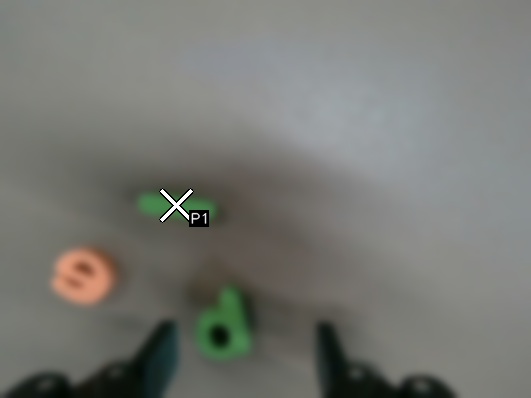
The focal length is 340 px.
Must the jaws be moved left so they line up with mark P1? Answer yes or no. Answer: yes
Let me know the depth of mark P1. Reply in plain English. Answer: In camera coordinates, mark P1 has a depth of 15.0 centimetres.
